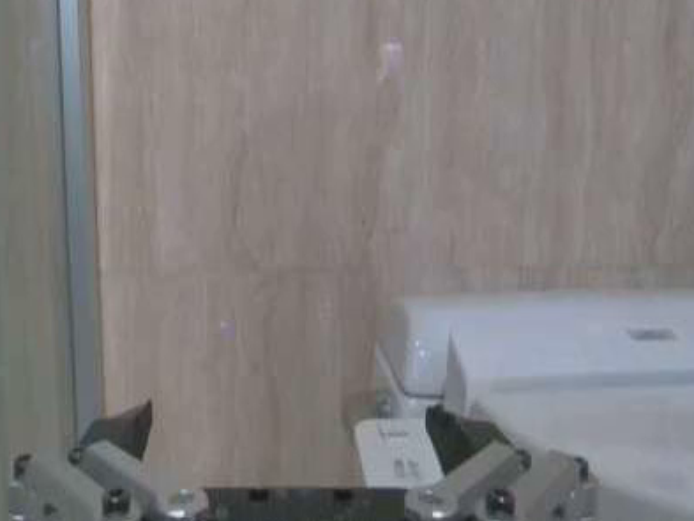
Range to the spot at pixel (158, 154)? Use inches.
about 28.4 in
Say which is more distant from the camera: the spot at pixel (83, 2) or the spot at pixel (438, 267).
the spot at pixel (438, 267)
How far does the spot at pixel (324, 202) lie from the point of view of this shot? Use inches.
about 30.0 in
